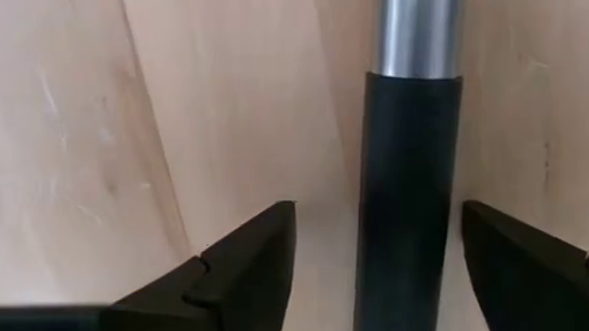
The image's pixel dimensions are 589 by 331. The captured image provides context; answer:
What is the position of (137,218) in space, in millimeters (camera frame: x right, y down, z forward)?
(-40, 14, 119)

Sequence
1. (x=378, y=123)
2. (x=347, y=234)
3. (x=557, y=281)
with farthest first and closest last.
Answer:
1. (x=347, y=234)
2. (x=378, y=123)
3. (x=557, y=281)

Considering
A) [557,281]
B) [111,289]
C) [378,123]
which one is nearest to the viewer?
[557,281]

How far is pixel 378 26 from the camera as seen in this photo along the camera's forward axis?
0.082 metres

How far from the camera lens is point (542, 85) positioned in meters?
0.088

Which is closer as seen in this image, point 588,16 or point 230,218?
point 588,16

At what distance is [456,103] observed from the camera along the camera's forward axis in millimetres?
83

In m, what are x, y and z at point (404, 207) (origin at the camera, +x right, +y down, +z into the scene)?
(0.022, 0.008, 0.087)

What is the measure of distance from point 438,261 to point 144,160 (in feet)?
0.244

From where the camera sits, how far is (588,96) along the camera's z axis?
3.41 inches

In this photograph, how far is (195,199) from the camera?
114 millimetres

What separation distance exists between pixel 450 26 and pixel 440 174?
29 millimetres

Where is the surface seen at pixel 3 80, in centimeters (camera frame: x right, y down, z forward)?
(-7.1, -2.1, 11.5)

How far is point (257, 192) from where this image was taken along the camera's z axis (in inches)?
4.32

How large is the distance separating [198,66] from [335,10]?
0.034 metres

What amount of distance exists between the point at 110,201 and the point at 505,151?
9.9cm

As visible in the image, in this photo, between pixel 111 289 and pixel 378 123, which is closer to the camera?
pixel 378 123

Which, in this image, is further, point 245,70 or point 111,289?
point 111,289

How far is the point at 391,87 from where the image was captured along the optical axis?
8.1 centimetres

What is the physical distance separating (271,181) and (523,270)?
0.193 feet

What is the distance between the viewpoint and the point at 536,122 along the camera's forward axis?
0.297 feet

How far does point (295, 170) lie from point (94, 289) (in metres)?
0.069

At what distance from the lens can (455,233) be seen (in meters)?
0.103
